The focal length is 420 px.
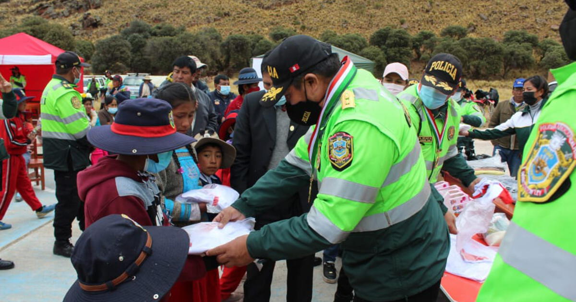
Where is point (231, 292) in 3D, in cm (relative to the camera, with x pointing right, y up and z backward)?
(-48, -121, -356)

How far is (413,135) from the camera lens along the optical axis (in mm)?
1786

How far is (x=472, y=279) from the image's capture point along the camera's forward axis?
2.62 meters

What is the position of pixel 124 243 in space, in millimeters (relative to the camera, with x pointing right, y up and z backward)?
(-583, -329, -1481)

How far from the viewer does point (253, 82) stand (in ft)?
15.2

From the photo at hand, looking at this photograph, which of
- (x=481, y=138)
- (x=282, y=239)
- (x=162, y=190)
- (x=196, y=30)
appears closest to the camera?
(x=282, y=239)

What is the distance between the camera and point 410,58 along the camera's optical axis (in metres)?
39.0

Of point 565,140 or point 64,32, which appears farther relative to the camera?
point 64,32

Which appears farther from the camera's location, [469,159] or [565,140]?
[469,159]

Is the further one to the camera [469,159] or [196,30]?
[196,30]

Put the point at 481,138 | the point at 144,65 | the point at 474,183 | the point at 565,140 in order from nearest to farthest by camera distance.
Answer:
the point at 565,140
the point at 474,183
the point at 481,138
the point at 144,65

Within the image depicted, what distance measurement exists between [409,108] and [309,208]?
1.08m

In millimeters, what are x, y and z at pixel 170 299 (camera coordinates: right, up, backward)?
(-649, -819, -2295)

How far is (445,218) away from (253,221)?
4.31 feet

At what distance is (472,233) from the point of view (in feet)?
9.31

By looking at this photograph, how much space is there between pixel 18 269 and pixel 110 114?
415 cm

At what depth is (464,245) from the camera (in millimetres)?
2859

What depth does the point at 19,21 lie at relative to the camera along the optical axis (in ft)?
184

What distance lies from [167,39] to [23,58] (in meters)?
28.7

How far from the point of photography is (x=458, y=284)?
8.53ft

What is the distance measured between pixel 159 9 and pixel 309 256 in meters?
64.3

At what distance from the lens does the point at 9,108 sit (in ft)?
14.1

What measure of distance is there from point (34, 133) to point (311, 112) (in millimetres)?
5092
